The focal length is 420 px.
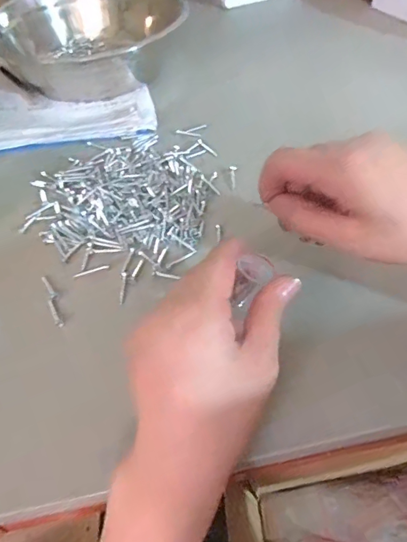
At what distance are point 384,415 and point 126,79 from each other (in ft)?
1.465

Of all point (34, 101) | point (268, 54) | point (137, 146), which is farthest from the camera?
point (268, 54)

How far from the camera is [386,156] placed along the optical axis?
24.2 cm

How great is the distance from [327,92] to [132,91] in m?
0.345

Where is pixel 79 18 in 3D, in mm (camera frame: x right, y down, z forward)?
(-165, -334, 549)

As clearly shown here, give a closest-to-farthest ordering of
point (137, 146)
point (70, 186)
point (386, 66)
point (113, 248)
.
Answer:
point (113, 248)
point (70, 186)
point (137, 146)
point (386, 66)

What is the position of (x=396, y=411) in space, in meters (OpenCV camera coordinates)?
(0.141, 0.103, 0.317)

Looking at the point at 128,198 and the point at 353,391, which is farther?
the point at 128,198

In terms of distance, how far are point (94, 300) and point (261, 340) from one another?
0.491 ft

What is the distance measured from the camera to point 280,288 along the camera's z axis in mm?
259

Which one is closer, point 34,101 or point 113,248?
point 113,248

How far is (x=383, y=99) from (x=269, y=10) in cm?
23.2

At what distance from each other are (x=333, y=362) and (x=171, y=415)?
16.3 centimetres

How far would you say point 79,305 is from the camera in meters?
0.325

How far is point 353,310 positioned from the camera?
33.3 cm

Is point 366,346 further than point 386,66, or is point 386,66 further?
point 386,66

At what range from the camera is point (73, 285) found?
0.336 m

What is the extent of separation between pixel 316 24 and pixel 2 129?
1.635 ft

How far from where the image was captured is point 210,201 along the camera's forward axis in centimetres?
39.6

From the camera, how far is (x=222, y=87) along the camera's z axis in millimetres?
751

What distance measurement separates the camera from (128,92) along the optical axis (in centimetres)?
51.2

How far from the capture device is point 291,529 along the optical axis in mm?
376

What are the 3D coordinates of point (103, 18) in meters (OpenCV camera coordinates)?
(-0.134, -0.337, 0.553)
